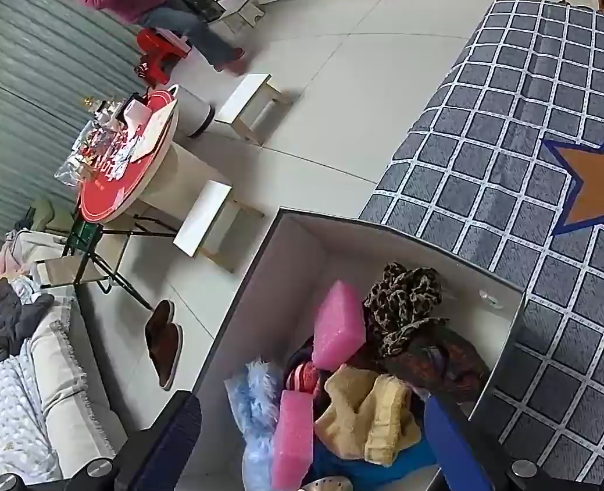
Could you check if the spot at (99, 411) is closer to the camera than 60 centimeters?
no
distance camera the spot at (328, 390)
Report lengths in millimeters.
around 237 millimeters
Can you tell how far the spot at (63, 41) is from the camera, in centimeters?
around 248.5 centimeters
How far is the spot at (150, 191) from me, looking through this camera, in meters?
around 1.285 meters
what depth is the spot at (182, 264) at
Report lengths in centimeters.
around 154.5 centimeters
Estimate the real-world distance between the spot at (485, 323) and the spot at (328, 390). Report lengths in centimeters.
around 13.7 centimeters
